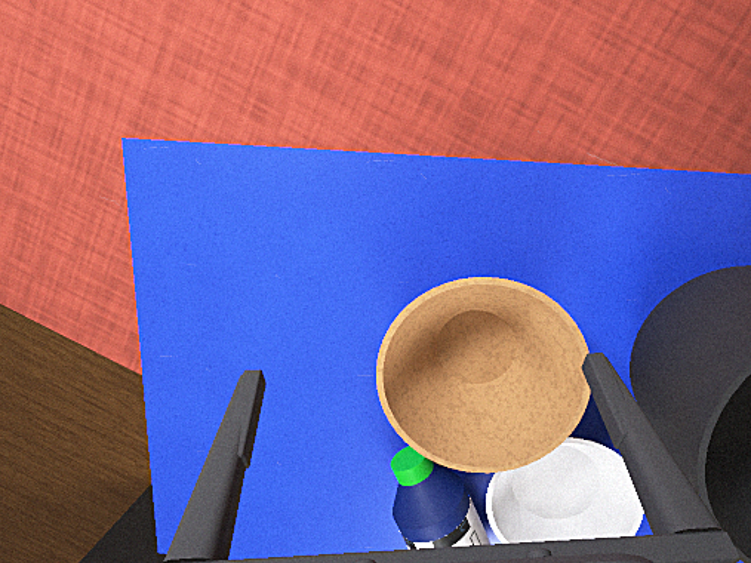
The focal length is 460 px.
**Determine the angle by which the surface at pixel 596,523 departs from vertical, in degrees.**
40

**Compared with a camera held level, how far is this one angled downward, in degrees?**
73

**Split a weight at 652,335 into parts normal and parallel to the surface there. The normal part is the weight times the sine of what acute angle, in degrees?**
8

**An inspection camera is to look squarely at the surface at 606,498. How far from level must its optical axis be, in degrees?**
42

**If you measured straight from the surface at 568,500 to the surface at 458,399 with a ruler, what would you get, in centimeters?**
13

